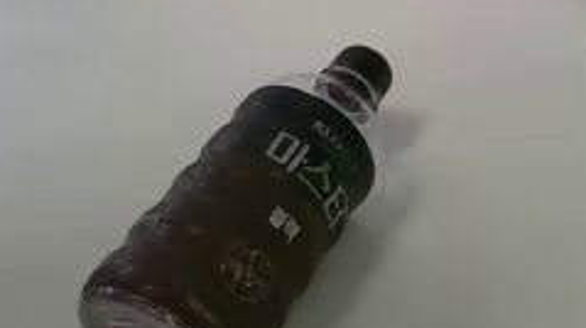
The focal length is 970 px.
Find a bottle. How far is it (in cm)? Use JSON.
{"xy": [192, 297], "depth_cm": 33.4}
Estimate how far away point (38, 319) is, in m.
0.415
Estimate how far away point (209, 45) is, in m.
0.563
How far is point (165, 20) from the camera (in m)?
0.586
